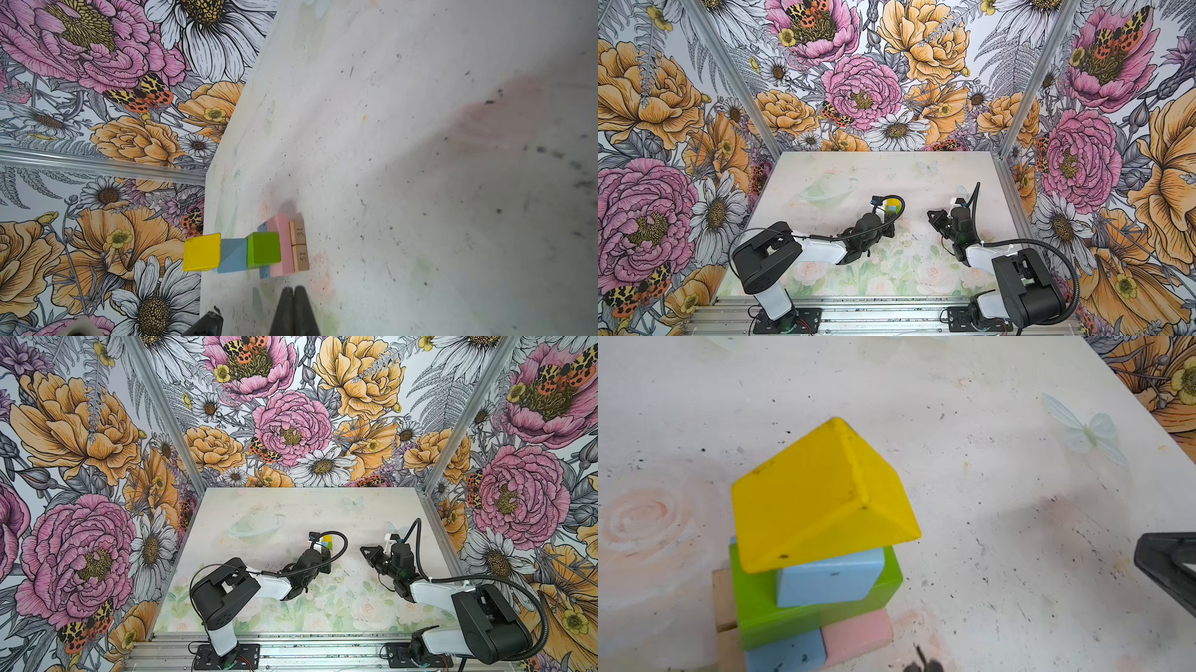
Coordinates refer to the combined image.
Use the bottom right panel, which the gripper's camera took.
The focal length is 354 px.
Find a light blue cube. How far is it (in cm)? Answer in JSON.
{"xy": [828, 582], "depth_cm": 11.2}
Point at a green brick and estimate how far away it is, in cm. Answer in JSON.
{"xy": [782, 612], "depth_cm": 12.0}
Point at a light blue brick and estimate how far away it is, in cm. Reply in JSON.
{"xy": [785, 661], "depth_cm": 13.8}
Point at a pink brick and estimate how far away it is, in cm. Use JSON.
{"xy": [858, 637], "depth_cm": 15.3}
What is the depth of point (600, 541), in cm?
16.4
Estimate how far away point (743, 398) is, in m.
0.24
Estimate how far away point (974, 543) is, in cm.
24.6
